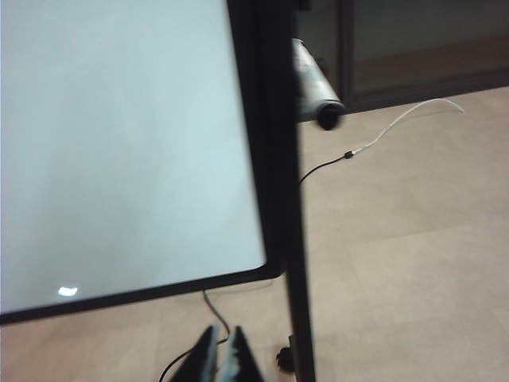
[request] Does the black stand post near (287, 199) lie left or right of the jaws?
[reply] right
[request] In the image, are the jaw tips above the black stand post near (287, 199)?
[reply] no
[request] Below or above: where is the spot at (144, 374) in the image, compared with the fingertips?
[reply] below
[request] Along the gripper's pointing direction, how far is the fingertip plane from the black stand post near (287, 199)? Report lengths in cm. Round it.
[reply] 17 cm
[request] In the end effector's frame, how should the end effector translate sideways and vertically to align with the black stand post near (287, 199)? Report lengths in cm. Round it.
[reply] 3 cm right, 7 cm down
